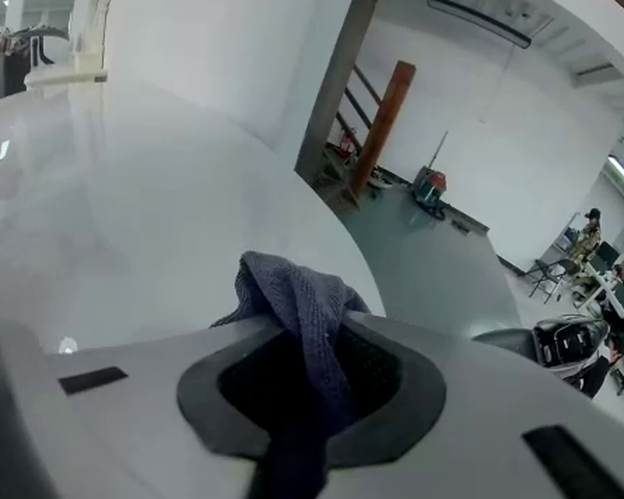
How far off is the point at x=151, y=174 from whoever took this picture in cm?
19.5 cm

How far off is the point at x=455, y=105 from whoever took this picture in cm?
196.9 cm

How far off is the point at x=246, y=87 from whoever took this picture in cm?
36.5 cm

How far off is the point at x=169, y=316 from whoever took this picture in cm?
11.5 cm

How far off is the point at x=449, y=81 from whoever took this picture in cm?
183.7 cm

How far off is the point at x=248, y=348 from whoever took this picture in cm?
7.3 cm

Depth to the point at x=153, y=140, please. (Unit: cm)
24.5 cm

